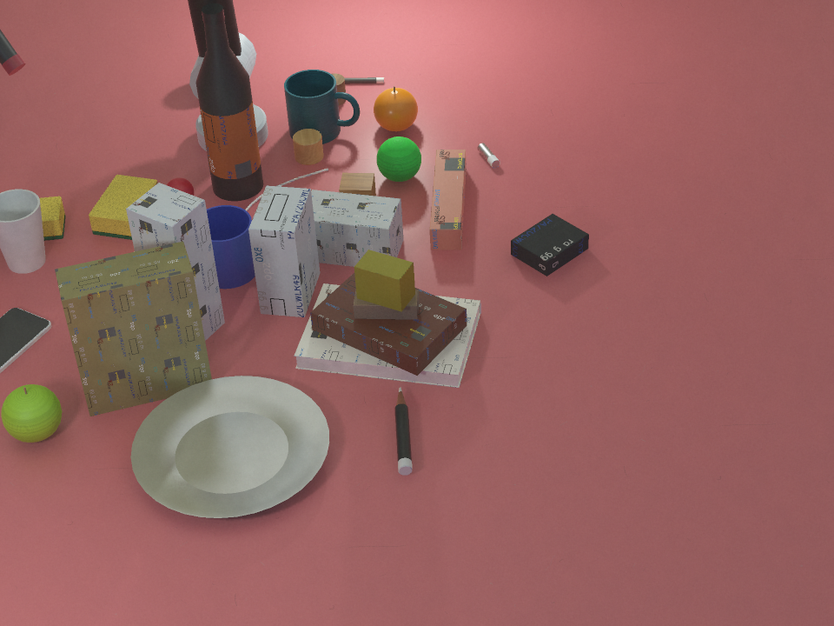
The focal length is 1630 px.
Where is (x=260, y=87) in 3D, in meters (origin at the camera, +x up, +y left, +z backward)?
(0.365, 0.254, -2.641)

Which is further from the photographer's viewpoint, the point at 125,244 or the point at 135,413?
the point at 125,244

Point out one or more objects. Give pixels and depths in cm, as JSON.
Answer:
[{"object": "bottle", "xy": [228, 115], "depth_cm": 231.2}, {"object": "cup", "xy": [22, 230], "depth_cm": 224.7}]

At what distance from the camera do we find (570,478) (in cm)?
195.7

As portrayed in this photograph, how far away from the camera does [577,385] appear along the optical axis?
207.9 centimetres

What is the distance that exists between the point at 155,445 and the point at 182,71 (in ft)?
2.88

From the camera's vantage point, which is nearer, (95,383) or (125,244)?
(95,383)

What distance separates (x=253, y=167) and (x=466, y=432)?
595 mm

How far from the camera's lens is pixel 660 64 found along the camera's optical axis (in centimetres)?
263.6

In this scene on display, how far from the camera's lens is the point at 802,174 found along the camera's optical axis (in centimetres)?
239.6

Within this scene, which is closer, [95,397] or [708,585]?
[708,585]

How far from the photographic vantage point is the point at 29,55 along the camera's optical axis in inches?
108.22

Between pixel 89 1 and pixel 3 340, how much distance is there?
90.7 cm

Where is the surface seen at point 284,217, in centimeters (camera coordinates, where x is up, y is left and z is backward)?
(12.4, 17.3, -213.1)

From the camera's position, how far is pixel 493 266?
2267mm

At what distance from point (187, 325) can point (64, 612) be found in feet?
1.28

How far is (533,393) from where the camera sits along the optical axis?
2071 mm

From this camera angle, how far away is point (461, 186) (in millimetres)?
2349
